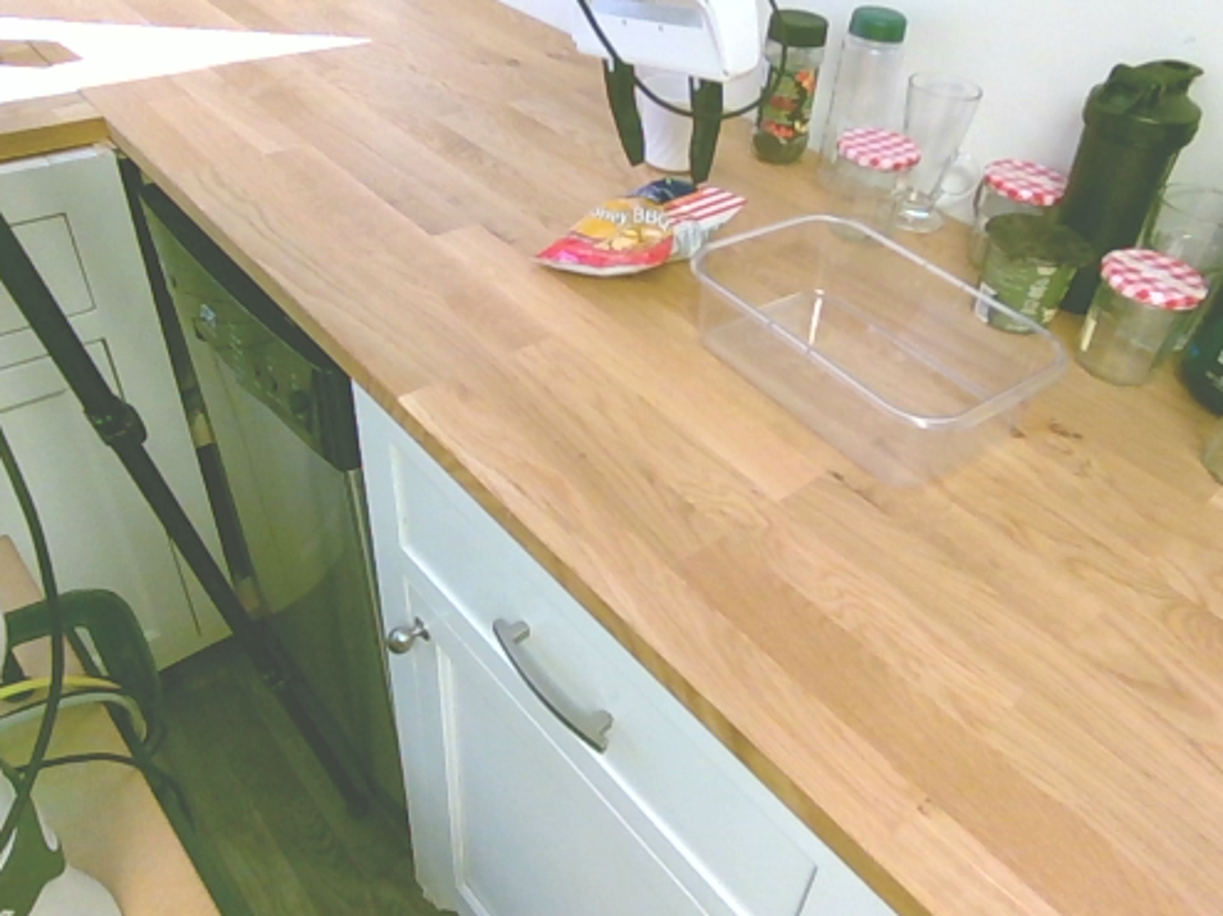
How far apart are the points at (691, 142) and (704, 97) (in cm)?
4.4
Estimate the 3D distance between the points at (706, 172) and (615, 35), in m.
0.14
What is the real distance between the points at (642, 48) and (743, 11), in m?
0.11
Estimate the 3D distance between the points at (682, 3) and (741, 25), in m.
0.06
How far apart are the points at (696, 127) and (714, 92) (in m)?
0.03
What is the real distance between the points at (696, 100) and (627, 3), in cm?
10.2
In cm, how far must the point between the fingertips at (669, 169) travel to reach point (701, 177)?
4.8
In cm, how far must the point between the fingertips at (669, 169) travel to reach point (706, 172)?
4.8
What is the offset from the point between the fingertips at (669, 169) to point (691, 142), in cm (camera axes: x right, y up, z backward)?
2.0, 1.1, 5.4
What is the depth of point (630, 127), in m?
0.89
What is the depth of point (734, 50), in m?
0.75
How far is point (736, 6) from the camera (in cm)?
74.0
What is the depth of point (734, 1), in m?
0.74
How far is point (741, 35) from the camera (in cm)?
75.0
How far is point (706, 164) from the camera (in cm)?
84.5
